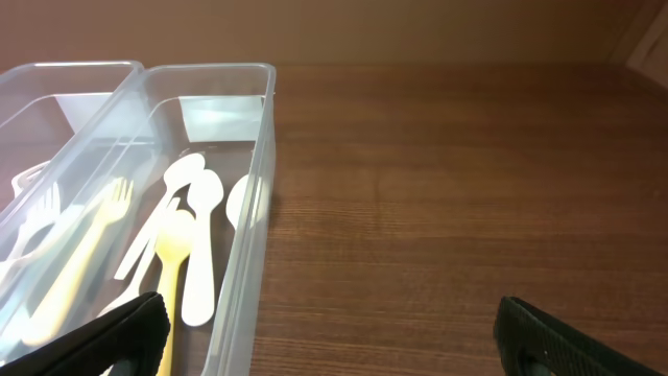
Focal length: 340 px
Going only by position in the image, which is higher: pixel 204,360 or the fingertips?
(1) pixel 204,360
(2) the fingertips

(2)

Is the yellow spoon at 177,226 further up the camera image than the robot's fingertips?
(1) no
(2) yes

(2)

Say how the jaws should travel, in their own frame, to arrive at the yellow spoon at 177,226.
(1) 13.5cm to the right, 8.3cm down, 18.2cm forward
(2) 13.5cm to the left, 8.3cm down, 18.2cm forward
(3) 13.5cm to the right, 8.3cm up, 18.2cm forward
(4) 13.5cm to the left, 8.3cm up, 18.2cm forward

(2)

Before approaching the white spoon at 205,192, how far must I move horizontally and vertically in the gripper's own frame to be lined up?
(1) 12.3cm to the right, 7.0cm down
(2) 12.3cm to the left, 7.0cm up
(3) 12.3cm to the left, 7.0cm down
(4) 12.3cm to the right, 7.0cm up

(3)

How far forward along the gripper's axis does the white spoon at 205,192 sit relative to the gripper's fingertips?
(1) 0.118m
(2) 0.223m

(2)

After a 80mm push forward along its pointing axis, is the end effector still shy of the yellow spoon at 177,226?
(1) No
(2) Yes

(2)

